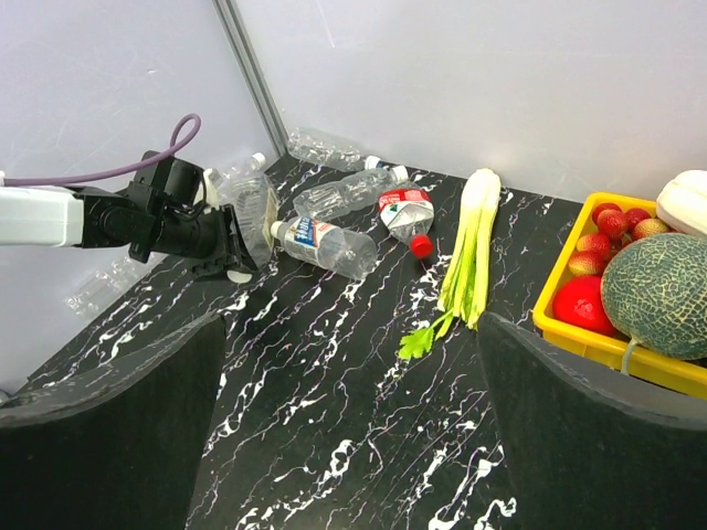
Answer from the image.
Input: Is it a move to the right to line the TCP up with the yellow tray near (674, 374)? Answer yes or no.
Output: yes
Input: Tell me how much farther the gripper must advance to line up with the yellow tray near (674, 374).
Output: roughly 11.5cm
